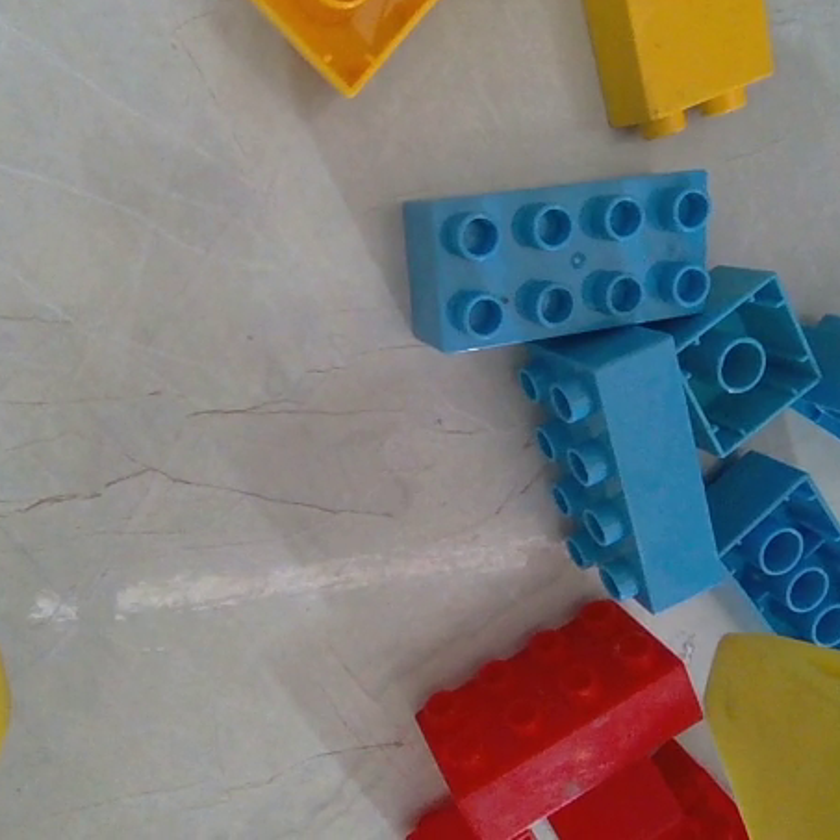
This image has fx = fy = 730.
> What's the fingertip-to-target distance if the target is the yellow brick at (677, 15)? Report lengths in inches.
5.7 inches.
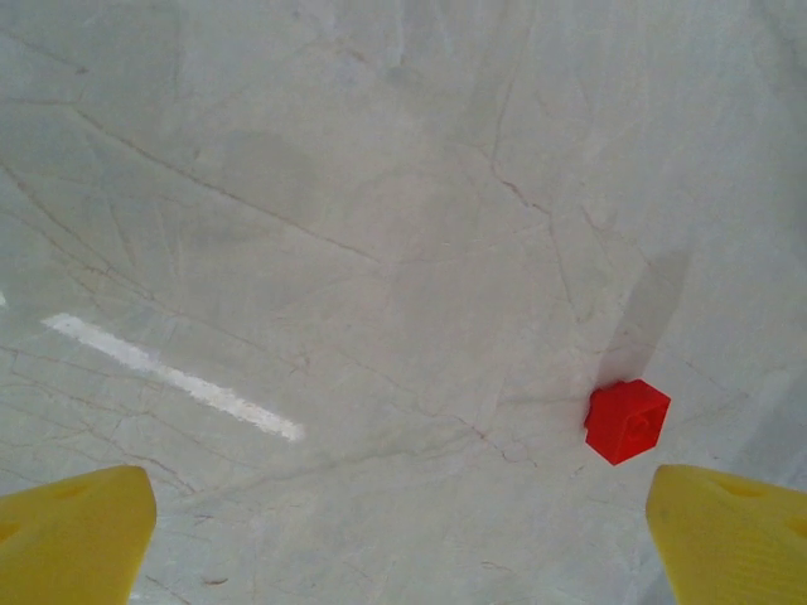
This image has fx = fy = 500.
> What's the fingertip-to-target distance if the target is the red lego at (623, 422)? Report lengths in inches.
7.1 inches.
